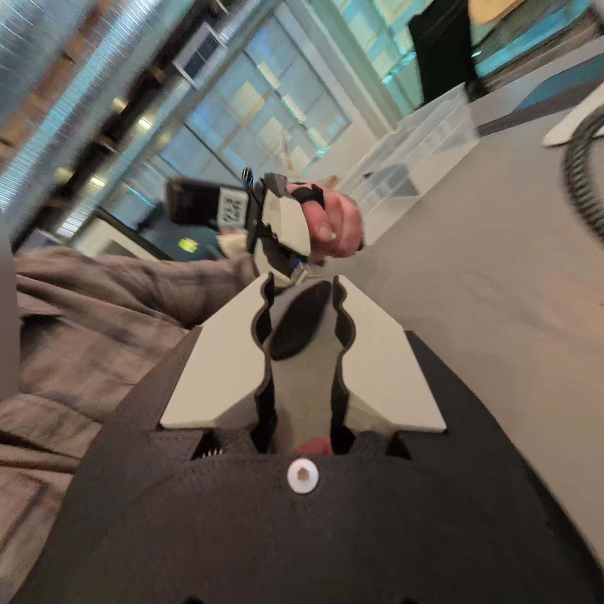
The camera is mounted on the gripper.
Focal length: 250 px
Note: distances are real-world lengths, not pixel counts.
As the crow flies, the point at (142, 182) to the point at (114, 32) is 240.9 cm.
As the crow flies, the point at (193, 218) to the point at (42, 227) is 558.0 cm.
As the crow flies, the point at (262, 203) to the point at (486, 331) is 22.8 cm.
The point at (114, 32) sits 229.9 cm from the camera.
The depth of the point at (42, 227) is 399.7 cm.
